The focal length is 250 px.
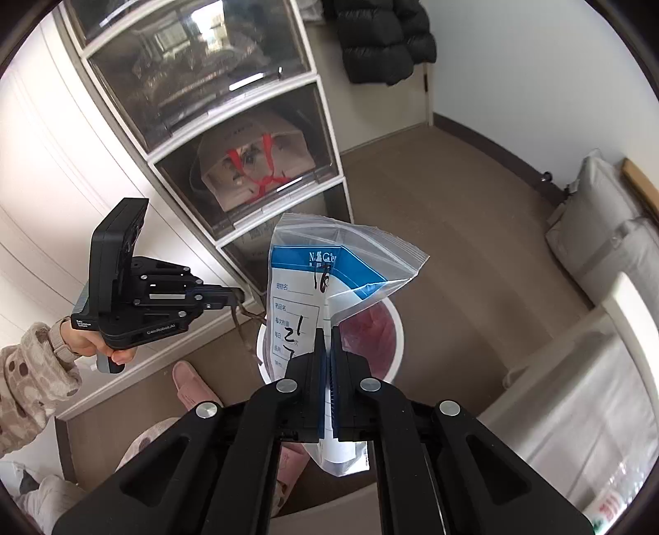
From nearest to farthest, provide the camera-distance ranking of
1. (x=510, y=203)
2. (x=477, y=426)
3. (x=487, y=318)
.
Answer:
(x=477, y=426) → (x=487, y=318) → (x=510, y=203)

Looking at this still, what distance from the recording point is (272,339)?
152 mm

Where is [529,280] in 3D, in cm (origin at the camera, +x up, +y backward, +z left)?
(-1.7, -63.0, -67.2)

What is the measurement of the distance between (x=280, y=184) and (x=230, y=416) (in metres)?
0.64

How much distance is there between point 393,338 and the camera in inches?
16.14

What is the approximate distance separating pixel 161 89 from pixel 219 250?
1.401ft

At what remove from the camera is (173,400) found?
2.278 feet

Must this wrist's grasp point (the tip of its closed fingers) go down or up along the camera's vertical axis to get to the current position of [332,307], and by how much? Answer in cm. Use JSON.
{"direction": "up", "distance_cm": 2.1}

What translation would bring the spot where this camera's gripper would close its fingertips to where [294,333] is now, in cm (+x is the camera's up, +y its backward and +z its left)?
(0.4, -1.0, 1.8)

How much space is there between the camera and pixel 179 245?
0.50 meters

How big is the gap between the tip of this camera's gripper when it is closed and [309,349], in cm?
1.0

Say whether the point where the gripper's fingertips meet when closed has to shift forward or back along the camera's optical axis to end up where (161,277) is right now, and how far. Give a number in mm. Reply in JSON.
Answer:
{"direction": "forward", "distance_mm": 96}

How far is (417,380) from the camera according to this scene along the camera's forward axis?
1.942 ft

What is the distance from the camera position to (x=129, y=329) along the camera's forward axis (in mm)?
159

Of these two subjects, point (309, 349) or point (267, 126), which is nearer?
point (309, 349)

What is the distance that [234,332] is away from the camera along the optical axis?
80.2 centimetres

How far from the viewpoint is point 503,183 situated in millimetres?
863

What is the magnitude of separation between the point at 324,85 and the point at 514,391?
3.810 ft

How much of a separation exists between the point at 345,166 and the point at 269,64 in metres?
0.79

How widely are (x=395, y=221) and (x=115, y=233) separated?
872 millimetres

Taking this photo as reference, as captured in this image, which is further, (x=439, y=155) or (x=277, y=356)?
(x=439, y=155)

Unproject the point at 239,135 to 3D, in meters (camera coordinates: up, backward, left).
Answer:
(0.320, -0.493, 0.193)

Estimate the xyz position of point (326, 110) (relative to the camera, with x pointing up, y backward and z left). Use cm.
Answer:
(35.9, -46.6, -0.5)

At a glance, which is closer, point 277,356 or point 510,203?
point 277,356

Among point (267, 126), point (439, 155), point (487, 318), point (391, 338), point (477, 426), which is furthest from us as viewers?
point (439, 155)

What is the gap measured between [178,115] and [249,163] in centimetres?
23.0

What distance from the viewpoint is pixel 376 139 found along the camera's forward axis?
1.16 m
